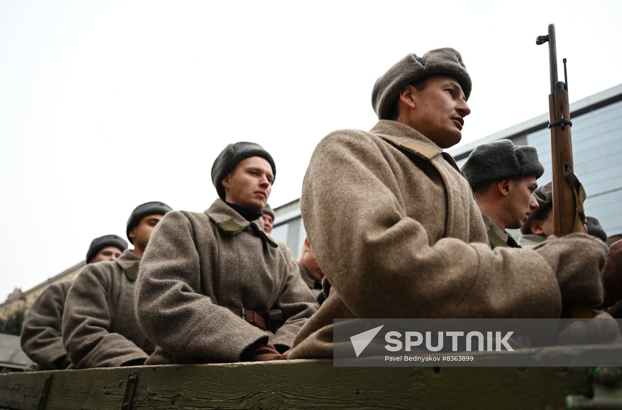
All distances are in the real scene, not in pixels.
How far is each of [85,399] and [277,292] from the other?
1.25m

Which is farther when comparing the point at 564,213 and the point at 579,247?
the point at 564,213

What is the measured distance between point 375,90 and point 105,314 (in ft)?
9.20

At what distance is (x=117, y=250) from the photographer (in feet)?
20.9

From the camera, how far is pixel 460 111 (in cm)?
227

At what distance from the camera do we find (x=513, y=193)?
324 centimetres

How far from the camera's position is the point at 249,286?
3002mm

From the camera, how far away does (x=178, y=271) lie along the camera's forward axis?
2.68m

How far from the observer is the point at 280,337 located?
2.84 meters

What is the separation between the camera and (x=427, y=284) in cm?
138

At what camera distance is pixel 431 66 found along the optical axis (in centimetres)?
229

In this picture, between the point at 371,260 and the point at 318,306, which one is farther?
the point at 318,306

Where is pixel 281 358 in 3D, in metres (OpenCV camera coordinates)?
(-0.13, 0.66, 2.23)

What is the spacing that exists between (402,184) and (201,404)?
1.15 metres

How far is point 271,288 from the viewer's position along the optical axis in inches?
124

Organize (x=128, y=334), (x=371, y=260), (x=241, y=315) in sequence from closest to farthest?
(x=371, y=260), (x=241, y=315), (x=128, y=334)

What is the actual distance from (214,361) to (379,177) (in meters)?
1.15

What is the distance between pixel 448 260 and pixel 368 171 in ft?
1.43

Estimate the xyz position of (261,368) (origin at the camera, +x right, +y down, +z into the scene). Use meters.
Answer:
(-0.17, 0.55, 1.75)

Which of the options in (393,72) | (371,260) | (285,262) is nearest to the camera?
(371,260)

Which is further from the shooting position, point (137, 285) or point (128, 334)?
point (128, 334)

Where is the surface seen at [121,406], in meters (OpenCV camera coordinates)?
(-0.91, 0.97, 2.52)

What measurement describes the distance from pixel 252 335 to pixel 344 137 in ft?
3.30
